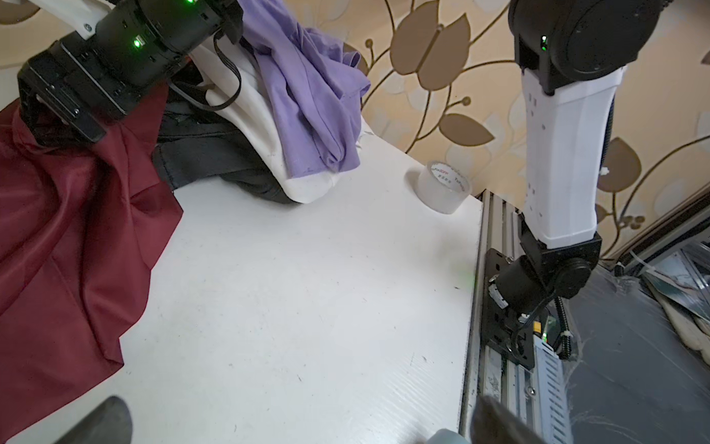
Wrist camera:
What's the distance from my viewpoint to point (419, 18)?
around 0.688 meters
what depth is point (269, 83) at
around 0.382 meters
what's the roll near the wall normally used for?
sticking or sealing things
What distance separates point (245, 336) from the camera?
around 0.319 meters
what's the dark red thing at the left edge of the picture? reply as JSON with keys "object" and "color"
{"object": "cloth", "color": "dark red"}
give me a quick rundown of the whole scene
A white tabletop with a heap of fabric at the upper left in dark red, black, white and purple, and a roll of tape near the back edge. A black and white robot arm stands on a metal rail at the right, and part of another black arm reaches over the fabric at the top left. The wall behind has beige wallpaper with a brown leaf pattern.
